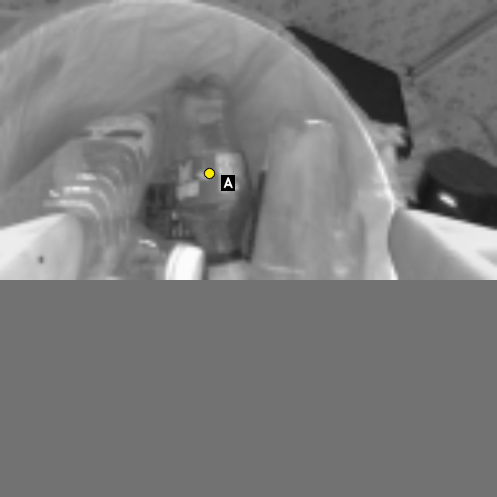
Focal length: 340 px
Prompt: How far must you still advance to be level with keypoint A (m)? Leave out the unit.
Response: 0.129

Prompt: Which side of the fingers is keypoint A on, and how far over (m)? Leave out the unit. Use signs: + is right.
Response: -0.017

